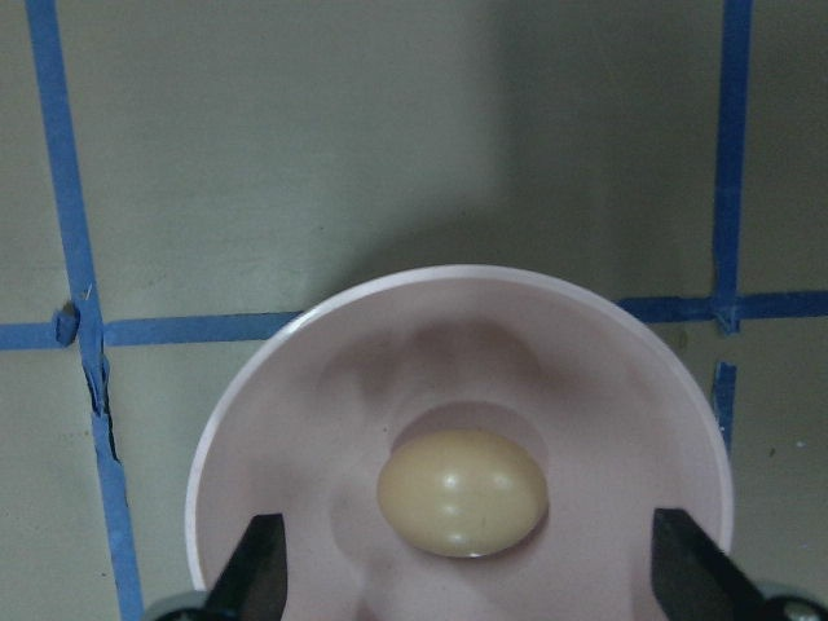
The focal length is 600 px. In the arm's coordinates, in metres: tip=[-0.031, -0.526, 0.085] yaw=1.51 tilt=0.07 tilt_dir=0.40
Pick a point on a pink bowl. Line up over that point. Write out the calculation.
Pink bowl: at (519, 355)
Going straight down, the gripper lands at: (453, 472)
Error right in the picture ≈ 0.026 m
Error up in the picture ≈ 0.033 m
Picture right, in the arm's axes = (cos(yaw), sin(yaw)) = (cos(1.51), sin(1.51)) = (0.061, 0.998)
Picture up, in the arm's axes = (-sin(yaw), cos(yaw)) = (-0.998, 0.061)
Move = error right × picture right + error up × picture up = 0.026 × (0.061, 0.998) + 0.033 × (-0.998, 0.061) = (-0.031, 0.028) m
Target = tip + move = (-0.031, -0.526) + (-0.031, 0.028) = (-0.062, -0.498) m
Length of the move = √((-0.031)² + 0.028²) = 0.042 m
Lined up to begin with (within 0.02 m)? 0.042 ≥ 0.02, so no
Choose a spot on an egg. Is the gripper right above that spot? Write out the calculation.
Egg: at (461, 492)
Going straight down, the gripper lands at: (453, 472)
Error right in the picture ≈ 0.002 m
Error up in the picture ≈ -0.006 m
Picture right, in the arm's axes = (cos(yaw), sin(yaw)) = (cos(1.51), sin(1.51)) = (0.061, 0.998)
Picture up, in the arm's axes = (-sin(yaw), cos(yaw)) = (-0.998, 0.061)
Move = error right × picture right + error up × picture up = 0.002 × (0.061, 0.998) + (-0.006) × (-0.998, 0.061) = (0.006, 0.002) m
Target = tip + move = (-0.031, -0.526) + (0.006, 0.002) = (-0.025, -0.524) m
Length of the move = √(0.006² + 0.002²) = 0.006 m
Lined up (within 0.02 m)? 0.006 < 0.02, so yes
